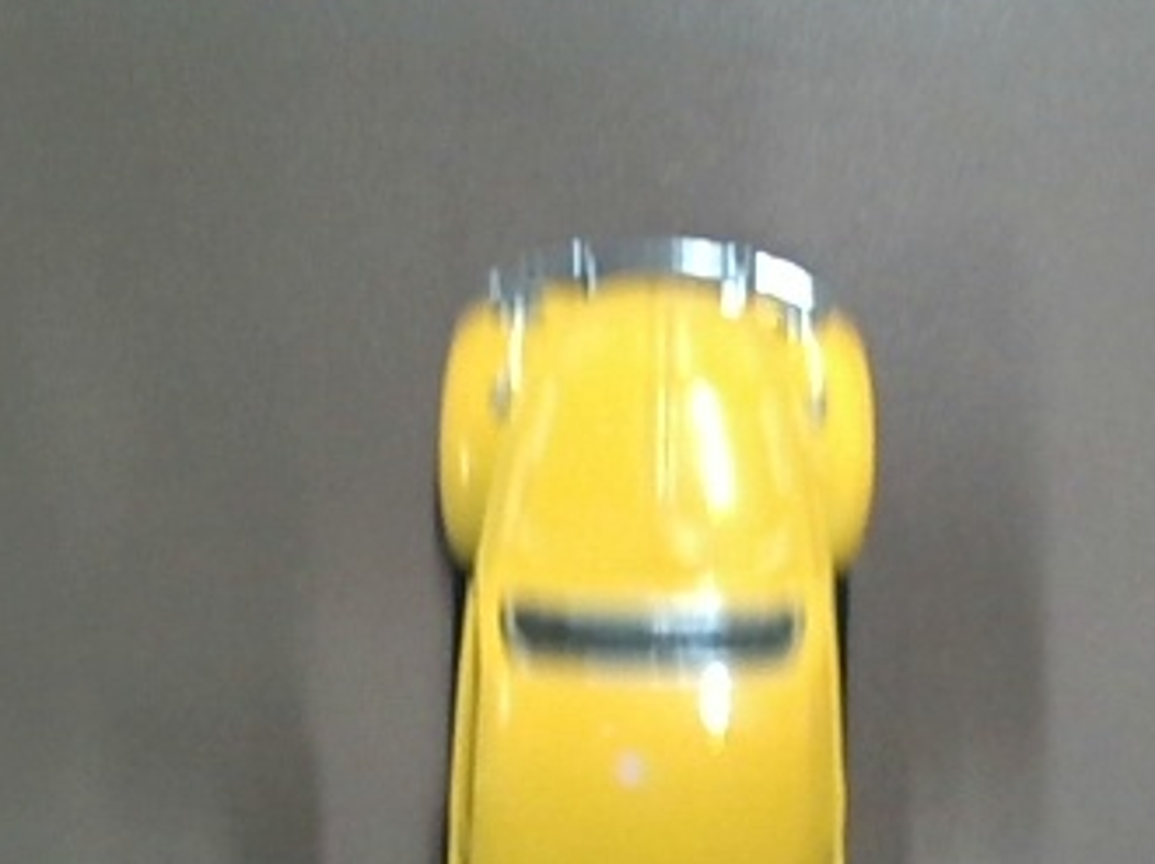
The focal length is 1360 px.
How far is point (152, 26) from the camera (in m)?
0.160
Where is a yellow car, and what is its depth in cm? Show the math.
Pixel: (659, 404)
Endpoints: (454, 754), (843, 756)
Apparent span = √((843 - 454)² + (756 - 754)²) = 389 px
Actual span ≈ 3.9 cm
Distance from the camera = focal length × actual span / apparent span = 1360 × 3.9 / 389 = 13.6 cm
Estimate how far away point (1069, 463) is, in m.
0.164
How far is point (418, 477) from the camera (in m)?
0.161
